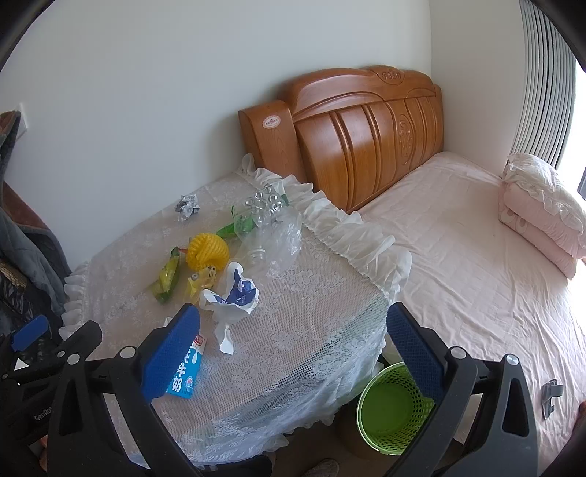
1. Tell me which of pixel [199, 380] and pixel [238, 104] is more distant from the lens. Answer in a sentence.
Pixel [238, 104] is the more distant one.
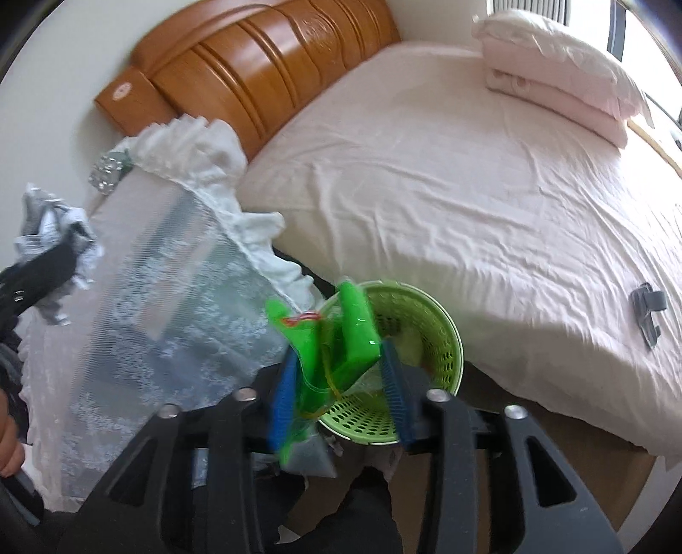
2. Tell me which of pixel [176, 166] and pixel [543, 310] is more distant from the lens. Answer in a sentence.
Pixel [543, 310] is the more distant one.
